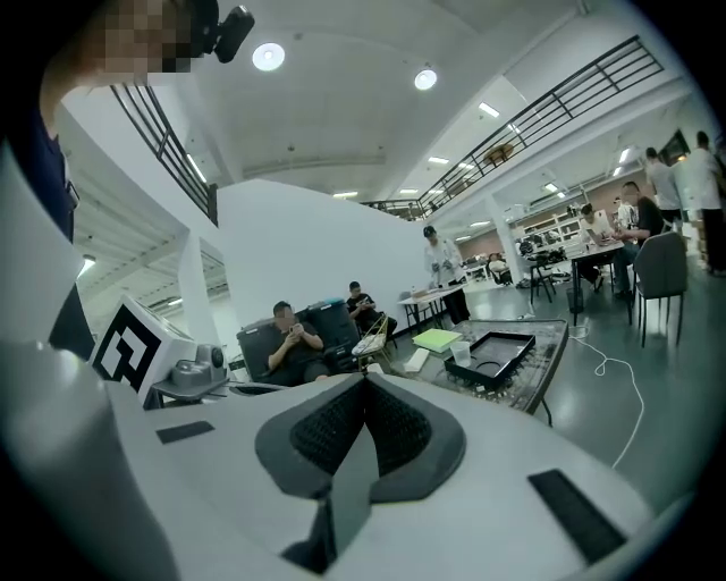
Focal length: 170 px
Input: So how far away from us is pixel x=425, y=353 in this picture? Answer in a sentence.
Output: In this image, the depth of pixel x=425, y=353 is roughly 0.76 m.
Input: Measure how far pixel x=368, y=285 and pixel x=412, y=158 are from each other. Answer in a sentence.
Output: A string stretched from pixel x=368, y=285 to pixel x=412, y=158 would measure 5.49 m.
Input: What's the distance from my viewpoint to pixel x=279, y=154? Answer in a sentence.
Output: Pixel x=279, y=154 lies at roughly 4.31 m from the camera.
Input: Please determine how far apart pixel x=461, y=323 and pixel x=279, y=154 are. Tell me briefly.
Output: Straight-line distance, pixel x=461, y=323 to pixel x=279, y=154: 6.51 m.
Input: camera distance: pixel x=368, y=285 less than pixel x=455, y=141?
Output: Yep
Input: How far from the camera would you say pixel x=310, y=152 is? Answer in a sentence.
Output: Looking through the camera, pixel x=310, y=152 is about 4.64 m away.
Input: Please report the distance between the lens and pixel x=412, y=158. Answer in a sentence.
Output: The distance from the camera to pixel x=412, y=158 is 5.24 m.
